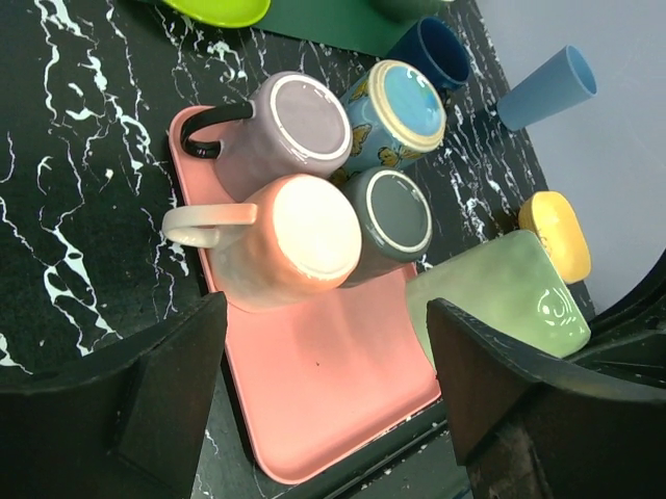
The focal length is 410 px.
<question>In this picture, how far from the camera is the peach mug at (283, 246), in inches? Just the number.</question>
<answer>9.7</answer>
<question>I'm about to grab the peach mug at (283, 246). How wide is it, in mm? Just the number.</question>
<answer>77</answer>
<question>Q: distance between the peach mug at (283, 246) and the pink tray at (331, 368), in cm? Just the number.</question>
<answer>14.7</answer>
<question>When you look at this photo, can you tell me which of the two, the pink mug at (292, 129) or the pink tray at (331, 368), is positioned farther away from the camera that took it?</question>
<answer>pink tray</answer>
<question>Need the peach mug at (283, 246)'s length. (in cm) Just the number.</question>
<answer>11.1</answer>
